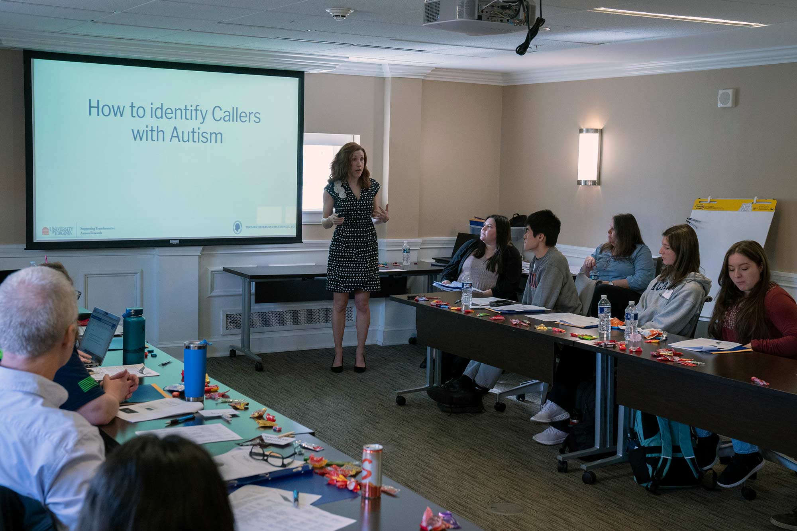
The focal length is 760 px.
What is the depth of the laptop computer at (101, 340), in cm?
311.9
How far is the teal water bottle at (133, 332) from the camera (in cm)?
315.2
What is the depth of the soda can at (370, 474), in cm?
187.4
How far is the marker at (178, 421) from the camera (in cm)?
240.4
